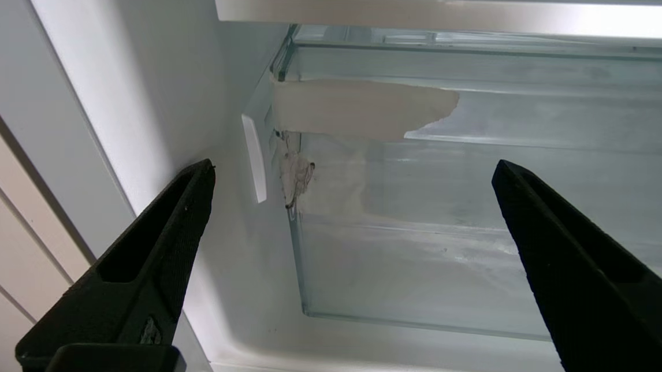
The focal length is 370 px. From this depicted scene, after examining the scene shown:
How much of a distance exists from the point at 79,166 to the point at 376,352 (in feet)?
0.54

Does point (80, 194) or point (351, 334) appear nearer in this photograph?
point (80, 194)

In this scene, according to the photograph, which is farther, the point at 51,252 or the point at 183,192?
the point at 51,252

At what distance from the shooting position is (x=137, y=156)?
0.12 meters

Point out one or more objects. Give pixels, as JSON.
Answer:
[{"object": "clear frosted plastic fridge drawer", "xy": [473, 250]}]

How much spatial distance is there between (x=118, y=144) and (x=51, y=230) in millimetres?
105

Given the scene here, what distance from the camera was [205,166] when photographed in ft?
0.40

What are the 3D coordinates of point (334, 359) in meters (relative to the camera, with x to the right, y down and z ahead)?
(0.001, 0.092, 0.199)

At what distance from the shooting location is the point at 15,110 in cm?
10.9

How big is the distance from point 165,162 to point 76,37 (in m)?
0.04

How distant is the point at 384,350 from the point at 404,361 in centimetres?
1.1

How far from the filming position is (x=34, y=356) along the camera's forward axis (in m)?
0.06

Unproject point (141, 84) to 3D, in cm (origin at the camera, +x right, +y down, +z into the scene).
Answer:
(-5.5, -2.9, 10.6)

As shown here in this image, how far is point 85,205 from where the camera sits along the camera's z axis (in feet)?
0.43

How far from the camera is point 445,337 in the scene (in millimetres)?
209

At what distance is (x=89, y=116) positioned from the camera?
0.360 feet

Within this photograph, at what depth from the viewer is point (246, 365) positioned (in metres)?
0.20

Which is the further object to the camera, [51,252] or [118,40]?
[51,252]
